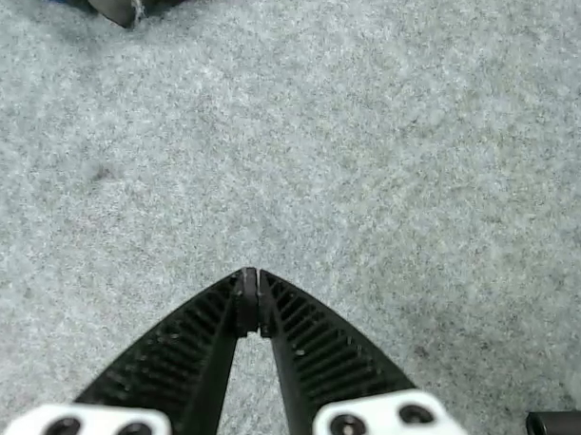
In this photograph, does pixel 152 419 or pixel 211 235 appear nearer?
pixel 152 419

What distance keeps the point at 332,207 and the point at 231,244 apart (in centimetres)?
6.1

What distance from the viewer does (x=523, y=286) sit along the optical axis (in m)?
0.236

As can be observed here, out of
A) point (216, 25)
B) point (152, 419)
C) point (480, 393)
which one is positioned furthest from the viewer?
point (216, 25)

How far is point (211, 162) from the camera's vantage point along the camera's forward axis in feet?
0.829

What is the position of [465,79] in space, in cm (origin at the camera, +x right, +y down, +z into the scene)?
(10.3, -8.2, 26.0)

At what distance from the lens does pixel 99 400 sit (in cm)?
8.0

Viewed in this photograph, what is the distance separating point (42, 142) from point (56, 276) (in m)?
0.083

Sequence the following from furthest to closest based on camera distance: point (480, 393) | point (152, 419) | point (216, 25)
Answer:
point (216, 25)
point (480, 393)
point (152, 419)

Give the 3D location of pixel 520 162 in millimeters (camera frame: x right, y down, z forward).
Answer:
(129, -31, 249)

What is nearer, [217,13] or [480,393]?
[480,393]

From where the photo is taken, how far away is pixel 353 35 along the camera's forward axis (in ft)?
0.877

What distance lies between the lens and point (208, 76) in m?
0.265

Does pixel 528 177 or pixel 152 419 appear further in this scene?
pixel 528 177

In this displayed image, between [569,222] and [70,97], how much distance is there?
300 mm

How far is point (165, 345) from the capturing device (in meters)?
0.097

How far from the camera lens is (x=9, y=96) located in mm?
267

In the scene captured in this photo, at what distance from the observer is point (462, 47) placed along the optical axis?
0.265m

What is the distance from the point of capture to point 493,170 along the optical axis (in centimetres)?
24.8

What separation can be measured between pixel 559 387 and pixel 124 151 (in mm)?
270

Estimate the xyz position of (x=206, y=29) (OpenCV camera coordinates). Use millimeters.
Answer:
(-53, -120, 272)

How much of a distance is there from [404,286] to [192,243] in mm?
119

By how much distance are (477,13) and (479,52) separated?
0.027 m
